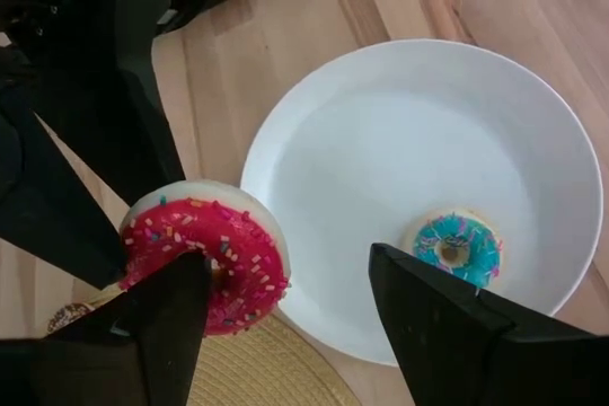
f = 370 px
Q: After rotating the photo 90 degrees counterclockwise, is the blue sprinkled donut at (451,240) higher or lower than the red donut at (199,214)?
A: higher
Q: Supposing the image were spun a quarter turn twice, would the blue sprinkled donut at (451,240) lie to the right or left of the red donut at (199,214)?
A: left
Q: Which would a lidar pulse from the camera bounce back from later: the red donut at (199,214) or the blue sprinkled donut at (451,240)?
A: the blue sprinkled donut
